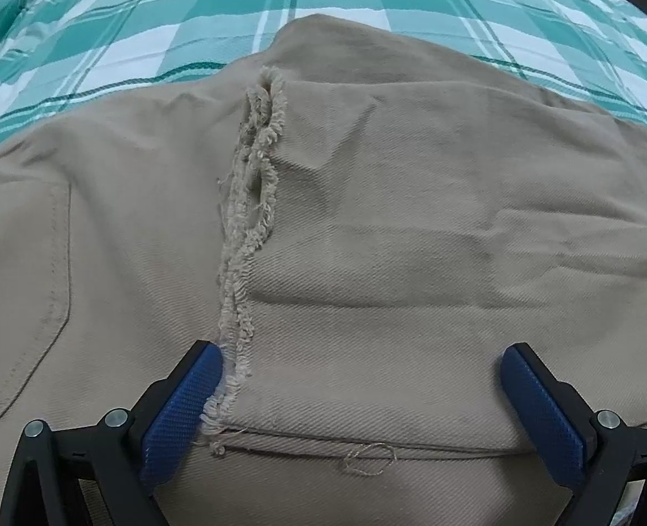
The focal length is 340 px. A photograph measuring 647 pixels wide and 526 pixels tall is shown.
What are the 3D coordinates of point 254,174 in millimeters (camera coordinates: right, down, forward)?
(-26, -33, 122)

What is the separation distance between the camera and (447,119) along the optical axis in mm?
133

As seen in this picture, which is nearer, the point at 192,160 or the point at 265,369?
the point at 265,369

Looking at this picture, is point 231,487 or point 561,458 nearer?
point 561,458

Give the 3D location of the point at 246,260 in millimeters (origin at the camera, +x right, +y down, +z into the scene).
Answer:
(-26, -1, 114)

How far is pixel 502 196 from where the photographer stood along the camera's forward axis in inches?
4.87

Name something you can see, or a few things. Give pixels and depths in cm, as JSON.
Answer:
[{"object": "raw frayed hem", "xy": [246, 226], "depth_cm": 12.0}, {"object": "folded tan pants", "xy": [418, 226], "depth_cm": 11.7}]

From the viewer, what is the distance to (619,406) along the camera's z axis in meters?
0.081

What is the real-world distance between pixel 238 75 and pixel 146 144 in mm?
60

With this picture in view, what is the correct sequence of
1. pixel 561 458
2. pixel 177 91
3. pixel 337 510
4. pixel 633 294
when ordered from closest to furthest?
1. pixel 561 458
2. pixel 337 510
3. pixel 633 294
4. pixel 177 91

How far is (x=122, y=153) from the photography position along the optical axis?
144mm

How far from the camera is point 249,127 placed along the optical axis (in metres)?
0.129

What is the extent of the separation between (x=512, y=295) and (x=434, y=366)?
40mm

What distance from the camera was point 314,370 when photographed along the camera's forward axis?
0.328 ft

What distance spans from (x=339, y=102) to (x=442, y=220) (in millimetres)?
66

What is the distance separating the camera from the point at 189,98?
0.153 meters

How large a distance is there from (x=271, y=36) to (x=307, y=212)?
167 mm

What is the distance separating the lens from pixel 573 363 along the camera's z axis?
0.095 meters
